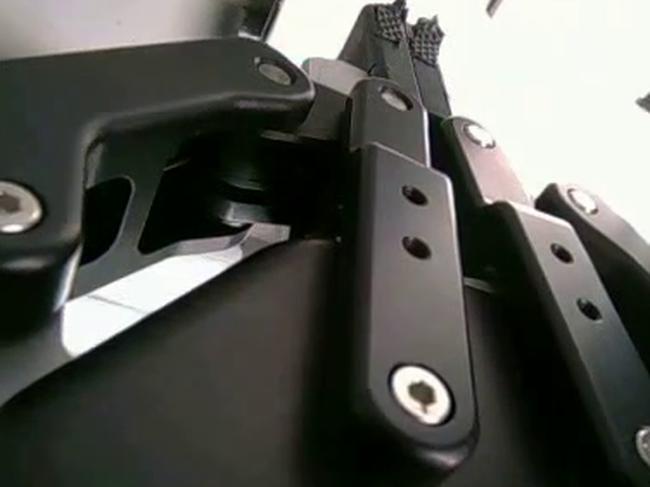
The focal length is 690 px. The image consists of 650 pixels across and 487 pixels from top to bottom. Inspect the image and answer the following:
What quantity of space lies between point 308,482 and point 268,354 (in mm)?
16

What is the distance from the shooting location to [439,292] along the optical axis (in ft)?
0.274

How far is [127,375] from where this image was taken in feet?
0.225

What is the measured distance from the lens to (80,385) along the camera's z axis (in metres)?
0.066

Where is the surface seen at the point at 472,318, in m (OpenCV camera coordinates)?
(0.021, 0.010, 0.094)

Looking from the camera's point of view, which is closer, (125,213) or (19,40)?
(125,213)

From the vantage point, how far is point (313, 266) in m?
0.091

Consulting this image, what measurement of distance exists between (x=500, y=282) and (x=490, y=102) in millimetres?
112

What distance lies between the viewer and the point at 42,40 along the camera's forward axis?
7.74 inches

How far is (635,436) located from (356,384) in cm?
3.4

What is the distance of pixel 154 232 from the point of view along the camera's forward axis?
12.1 cm

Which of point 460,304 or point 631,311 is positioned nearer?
point 460,304

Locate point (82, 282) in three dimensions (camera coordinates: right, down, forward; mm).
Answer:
(-38, 6, 110)

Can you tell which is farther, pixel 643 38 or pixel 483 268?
pixel 643 38

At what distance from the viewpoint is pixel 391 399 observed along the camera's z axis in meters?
0.066

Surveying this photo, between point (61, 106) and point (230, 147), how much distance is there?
1.18 inches

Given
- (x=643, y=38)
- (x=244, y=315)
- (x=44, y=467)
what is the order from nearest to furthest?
1. (x=44, y=467)
2. (x=244, y=315)
3. (x=643, y=38)

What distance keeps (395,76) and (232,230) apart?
5.1 cm

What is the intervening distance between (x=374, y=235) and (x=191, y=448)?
36 millimetres

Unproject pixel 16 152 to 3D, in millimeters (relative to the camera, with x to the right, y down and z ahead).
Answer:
(-35, -10, 81)

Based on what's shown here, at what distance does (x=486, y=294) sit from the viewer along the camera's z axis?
0.328 feet

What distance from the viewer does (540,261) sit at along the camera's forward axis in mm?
97

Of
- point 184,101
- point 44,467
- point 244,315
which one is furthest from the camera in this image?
point 184,101
